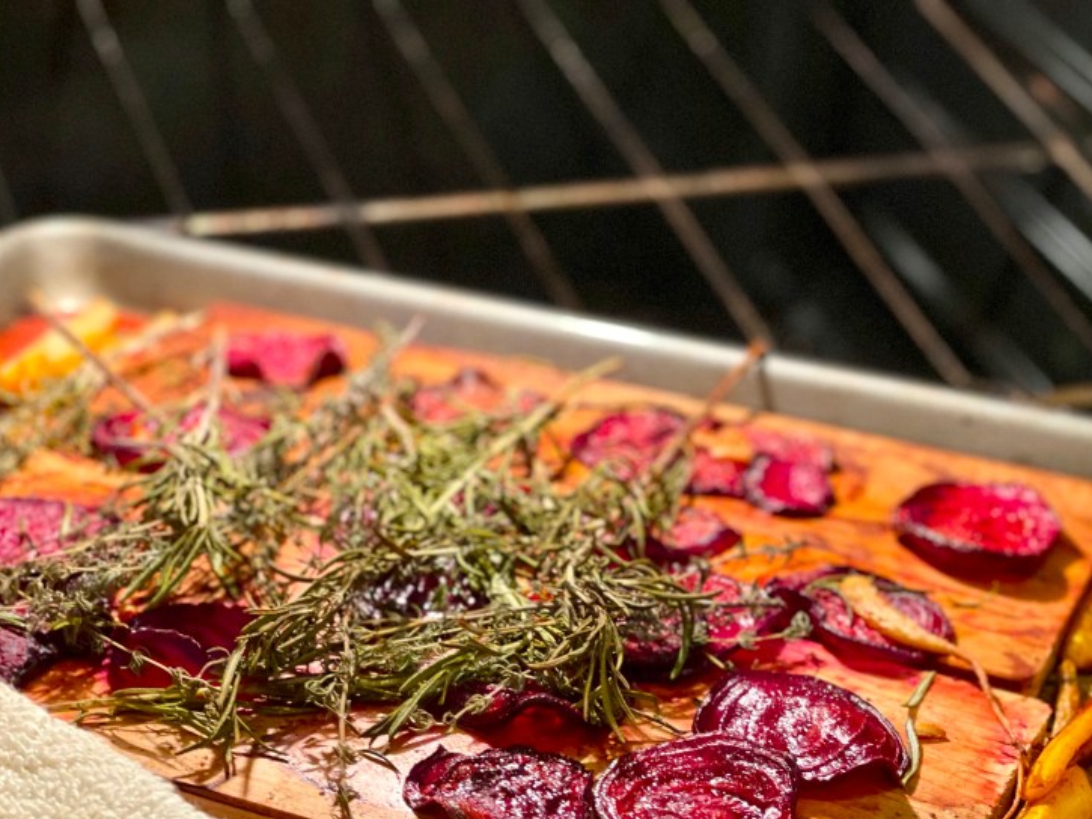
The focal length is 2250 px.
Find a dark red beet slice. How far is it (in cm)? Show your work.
Location: (805, 724)
Edge pixels: (708, 696), (908, 758)
Apparent span = √((908 - 708)² + (758 - 696)²) = 209 px
Physical span ≈ 6.1 cm
Distance = focal length · physical span / apparent span = 2250 · 6.1 / 209 = 65.7 cm
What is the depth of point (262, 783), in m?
0.640
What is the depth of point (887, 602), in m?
0.700
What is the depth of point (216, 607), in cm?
68.6
